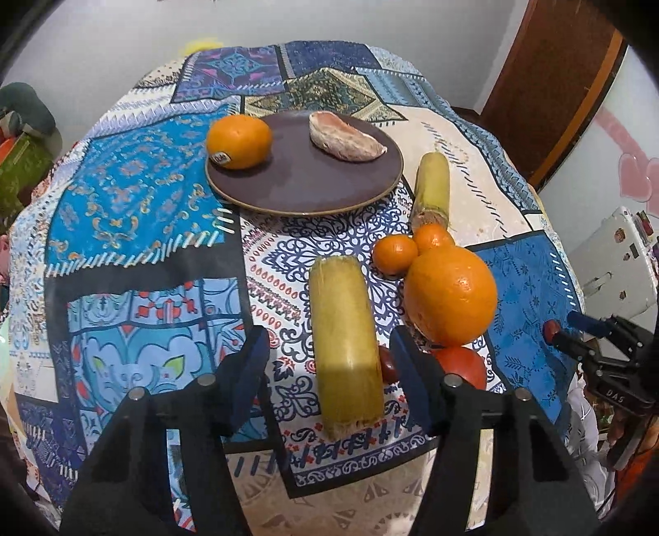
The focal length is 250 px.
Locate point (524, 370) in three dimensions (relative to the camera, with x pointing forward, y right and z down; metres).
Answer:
(0.156, 0.166, 0.090)

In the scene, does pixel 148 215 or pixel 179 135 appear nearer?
pixel 148 215

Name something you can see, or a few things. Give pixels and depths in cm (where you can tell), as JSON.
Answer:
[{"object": "dark plate", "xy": [304, 182], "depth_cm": 21.6}, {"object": "tomato", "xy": [461, 365], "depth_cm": 12.0}, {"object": "peeled citrus segment", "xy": [346, 137], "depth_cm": 22.6}, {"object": "brown door", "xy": [547, 83]}, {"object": "white appliance", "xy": [613, 264]}]

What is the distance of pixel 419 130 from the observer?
11.98 inches

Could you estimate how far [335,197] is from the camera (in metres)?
0.204

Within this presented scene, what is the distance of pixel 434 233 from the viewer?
0.182m

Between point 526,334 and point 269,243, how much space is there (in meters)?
0.244

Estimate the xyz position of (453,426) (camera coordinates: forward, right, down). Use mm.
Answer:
(51, 32, 43)

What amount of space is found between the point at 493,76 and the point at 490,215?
210.8 centimetres

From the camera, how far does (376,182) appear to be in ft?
0.707

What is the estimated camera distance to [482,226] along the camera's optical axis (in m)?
0.231

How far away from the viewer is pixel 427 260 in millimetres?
145

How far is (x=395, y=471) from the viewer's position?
112 mm

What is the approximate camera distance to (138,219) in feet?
0.595

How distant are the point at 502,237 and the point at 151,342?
1.093ft

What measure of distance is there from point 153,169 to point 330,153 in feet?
0.635

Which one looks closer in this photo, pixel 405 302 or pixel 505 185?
pixel 405 302
